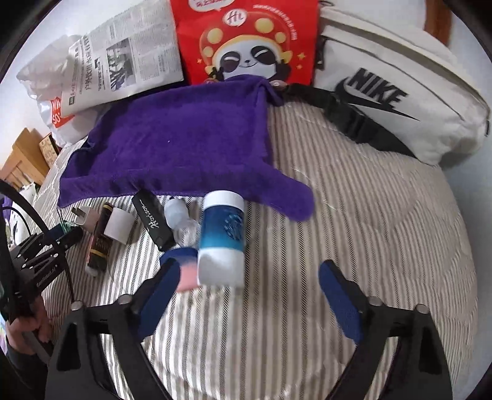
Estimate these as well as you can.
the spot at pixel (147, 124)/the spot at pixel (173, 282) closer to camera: The spot at pixel (173, 282).
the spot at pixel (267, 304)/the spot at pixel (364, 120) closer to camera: The spot at pixel (267, 304).
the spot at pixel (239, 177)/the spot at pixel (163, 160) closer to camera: The spot at pixel (239, 177).
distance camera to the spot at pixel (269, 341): 0.122 m.
